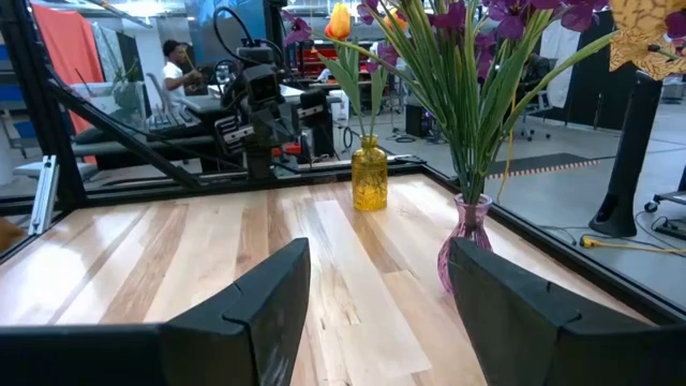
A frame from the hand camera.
In camera coordinates, the spot at pixel (632, 159) has a depth of 2190 mm.
The spot at pixel (385, 300) lies at roughly 380 mm from the camera.
The range from the camera to the spot at pixel (357, 182) is 620 mm.
The camera sees the spot at pixel (346, 323) at a depth of 349 mm.
The depth of the spot at pixel (379, 169) is 608 mm.
